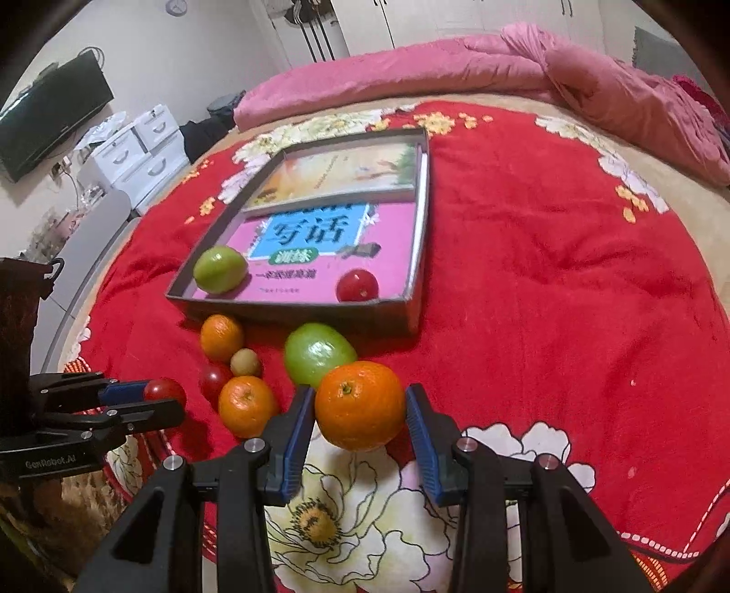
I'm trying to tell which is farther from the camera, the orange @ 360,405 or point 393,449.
point 393,449
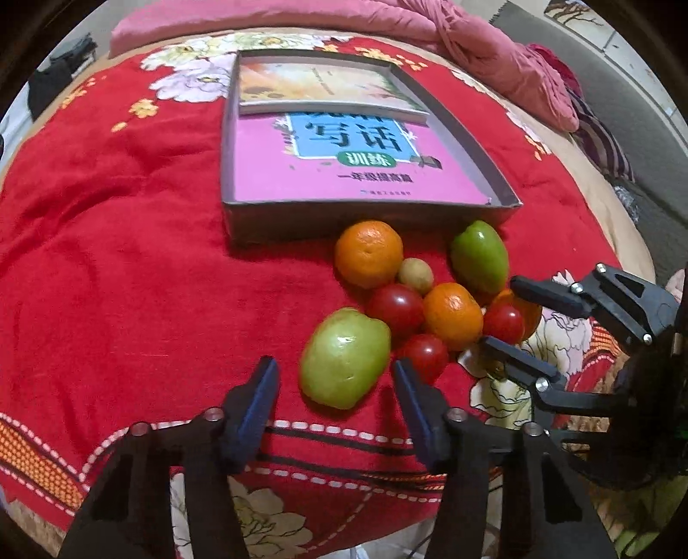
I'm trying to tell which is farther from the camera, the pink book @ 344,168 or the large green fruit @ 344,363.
pink book
